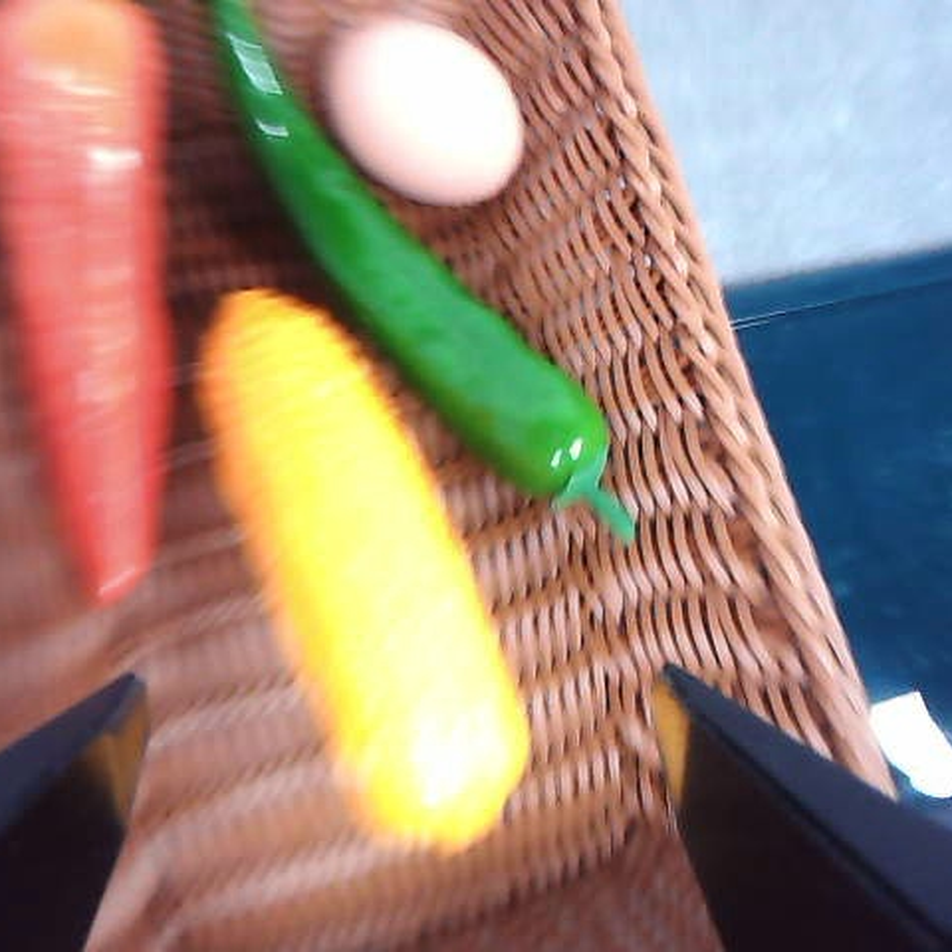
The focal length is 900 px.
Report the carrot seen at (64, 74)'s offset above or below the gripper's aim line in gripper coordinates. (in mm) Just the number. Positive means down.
-85
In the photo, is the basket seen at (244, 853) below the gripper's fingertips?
yes
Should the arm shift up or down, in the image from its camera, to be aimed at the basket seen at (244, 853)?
down
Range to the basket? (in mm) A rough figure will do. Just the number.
230
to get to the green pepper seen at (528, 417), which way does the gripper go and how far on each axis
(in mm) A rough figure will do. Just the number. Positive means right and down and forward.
30, -6, 113
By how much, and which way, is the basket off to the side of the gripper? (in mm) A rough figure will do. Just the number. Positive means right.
-41
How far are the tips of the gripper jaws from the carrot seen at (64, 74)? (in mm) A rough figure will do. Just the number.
167
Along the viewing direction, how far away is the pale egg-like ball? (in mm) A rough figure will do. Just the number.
241
